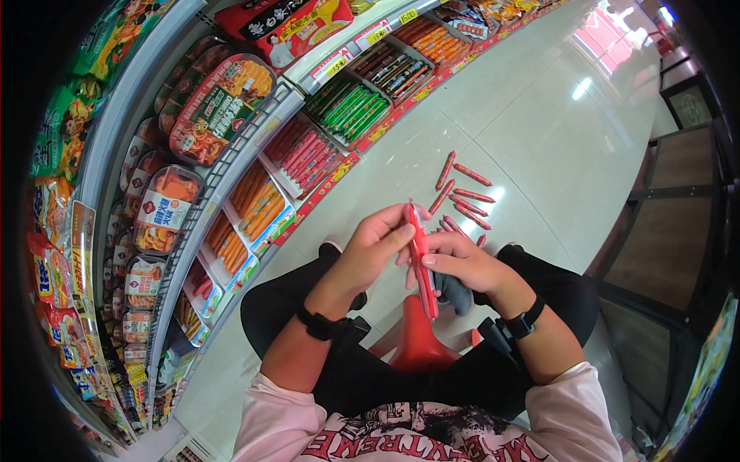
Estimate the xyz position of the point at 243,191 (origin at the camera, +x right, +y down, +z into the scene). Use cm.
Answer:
(-49.4, -16.9, 71.3)

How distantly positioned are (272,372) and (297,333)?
0.089 metres

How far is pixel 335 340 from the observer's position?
34.0 centimetres

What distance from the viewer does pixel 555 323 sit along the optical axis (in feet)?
0.881

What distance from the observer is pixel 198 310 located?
74.1 cm

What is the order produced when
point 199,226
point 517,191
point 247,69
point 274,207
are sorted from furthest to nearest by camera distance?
point 517,191, point 274,207, point 199,226, point 247,69

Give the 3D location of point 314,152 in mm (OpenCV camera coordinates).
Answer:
(-223, -280, 703)

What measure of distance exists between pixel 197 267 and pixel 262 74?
850 millimetres

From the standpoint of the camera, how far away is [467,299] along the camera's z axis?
0.997ft

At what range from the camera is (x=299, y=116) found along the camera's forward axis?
2.351 feet

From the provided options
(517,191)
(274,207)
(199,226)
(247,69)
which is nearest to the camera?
(247,69)

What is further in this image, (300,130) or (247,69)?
(300,130)

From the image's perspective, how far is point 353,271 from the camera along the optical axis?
11.61 inches

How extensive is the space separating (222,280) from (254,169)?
0.424 m

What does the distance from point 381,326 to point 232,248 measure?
2.170ft

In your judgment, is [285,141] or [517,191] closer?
[285,141]

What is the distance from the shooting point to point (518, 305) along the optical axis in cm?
29.9

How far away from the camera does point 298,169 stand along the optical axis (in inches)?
27.94

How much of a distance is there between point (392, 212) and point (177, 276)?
1.890 feet

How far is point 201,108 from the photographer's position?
26.5cm

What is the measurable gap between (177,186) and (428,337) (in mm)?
755

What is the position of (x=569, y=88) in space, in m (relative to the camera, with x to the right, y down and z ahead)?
(1.008, -0.820, 0.783)

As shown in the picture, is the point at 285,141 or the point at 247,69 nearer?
the point at 247,69
